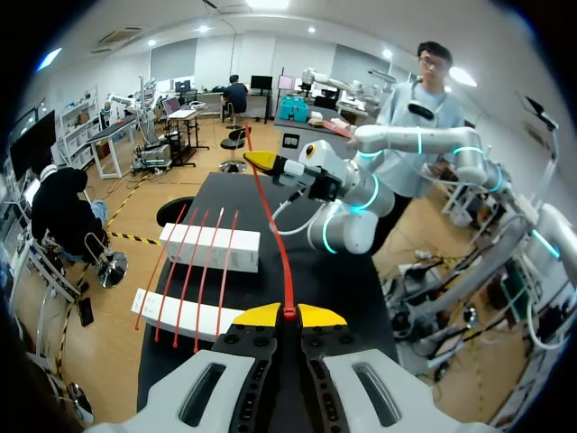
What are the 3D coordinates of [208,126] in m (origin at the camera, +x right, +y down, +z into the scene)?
(-1.900, -2.179, 3.631)

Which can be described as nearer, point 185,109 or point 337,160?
point 337,160

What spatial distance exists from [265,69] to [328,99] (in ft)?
6.162

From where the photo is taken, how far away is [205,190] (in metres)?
0.764

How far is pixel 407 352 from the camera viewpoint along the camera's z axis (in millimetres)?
837

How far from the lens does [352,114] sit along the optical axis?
3.914 metres

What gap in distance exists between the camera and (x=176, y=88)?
3.433 meters

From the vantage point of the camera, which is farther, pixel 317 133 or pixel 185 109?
pixel 185 109

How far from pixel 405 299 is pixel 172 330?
1.200m

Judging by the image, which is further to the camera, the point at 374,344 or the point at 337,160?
the point at 374,344

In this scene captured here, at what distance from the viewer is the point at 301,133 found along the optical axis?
1669mm

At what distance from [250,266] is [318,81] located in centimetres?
184.4

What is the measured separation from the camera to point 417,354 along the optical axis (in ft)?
2.608

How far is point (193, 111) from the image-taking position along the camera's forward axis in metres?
1.891

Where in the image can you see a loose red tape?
[286,270]

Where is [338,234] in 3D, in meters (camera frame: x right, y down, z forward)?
(0.109, 0.026, 0.449)

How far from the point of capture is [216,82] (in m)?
3.502

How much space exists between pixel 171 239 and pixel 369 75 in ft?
17.186
